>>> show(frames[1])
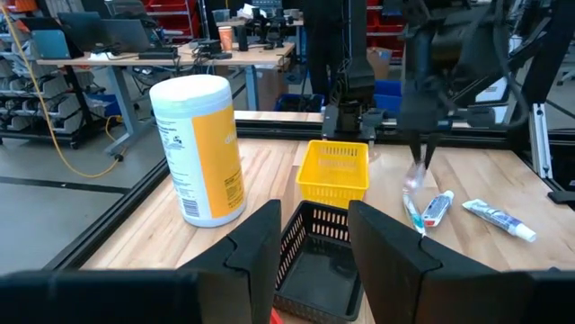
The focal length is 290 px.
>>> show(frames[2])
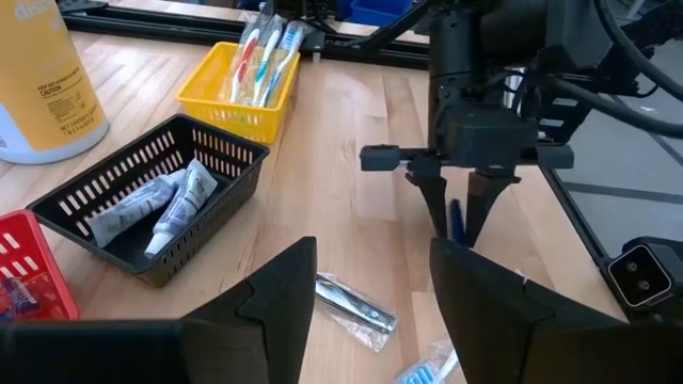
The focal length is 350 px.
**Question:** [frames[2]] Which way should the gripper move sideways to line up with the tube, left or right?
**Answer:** left

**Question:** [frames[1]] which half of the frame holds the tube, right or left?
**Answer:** right

